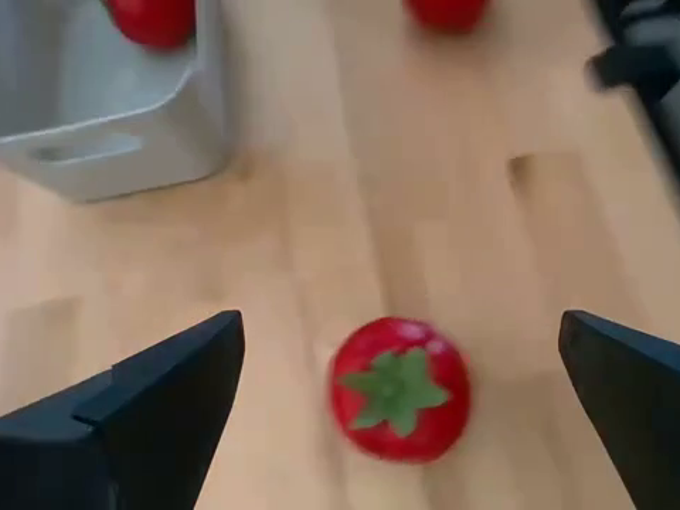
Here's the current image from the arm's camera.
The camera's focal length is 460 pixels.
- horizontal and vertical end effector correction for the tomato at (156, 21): 6 inches left, 4 inches up
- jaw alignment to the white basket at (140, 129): 5 inches left, 1 inch up
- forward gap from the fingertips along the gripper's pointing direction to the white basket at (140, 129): 6 inches
